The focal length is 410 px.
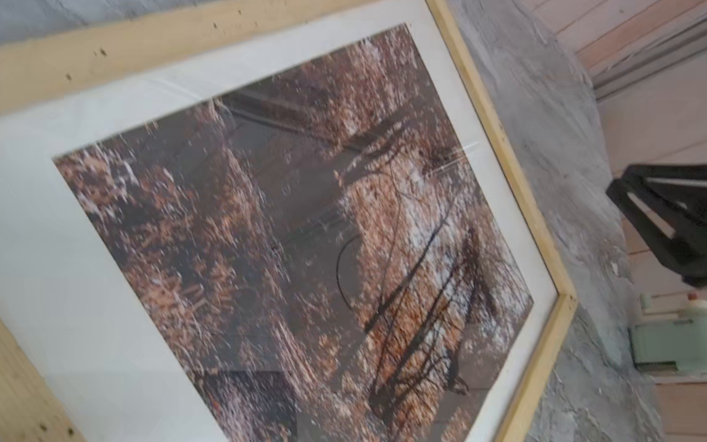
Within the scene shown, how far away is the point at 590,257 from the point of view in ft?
1.92

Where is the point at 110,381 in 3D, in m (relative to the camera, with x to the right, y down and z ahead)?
(-0.099, 0.061, 0.147)

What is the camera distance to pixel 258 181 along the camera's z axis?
22.6 centimetres

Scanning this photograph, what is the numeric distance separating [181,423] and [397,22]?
1.073 ft

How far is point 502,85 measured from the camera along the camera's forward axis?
524mm

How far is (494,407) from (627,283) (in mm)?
431

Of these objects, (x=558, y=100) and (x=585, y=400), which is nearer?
(x=585, y=400)

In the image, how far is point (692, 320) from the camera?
1.878 feet

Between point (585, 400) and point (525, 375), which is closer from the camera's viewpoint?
point (525, 375)

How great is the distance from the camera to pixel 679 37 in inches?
29.68

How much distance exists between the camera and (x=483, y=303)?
35.3 centimetres

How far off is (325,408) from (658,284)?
2.272 ft

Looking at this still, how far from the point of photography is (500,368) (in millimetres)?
345

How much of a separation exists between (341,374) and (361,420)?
2.7cm

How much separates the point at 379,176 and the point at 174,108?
14.5cm

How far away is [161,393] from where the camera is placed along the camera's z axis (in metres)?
0.16

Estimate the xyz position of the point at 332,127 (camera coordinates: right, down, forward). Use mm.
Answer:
(-17, -54, 280)

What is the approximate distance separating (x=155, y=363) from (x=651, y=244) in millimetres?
409

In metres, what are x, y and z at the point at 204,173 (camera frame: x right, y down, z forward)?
(-0.077, -0.022, 0.206)

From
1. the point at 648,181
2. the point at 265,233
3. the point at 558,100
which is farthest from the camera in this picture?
the point at 558,100

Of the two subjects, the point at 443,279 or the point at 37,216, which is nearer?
the point at 37,216

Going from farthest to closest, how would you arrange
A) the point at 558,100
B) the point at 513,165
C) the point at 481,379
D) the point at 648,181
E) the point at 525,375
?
the point at 558,100 → the point at 513,165 → the point at 648,181 → the point at 525,375 → the point at 481,379

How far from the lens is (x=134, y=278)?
16.8cm
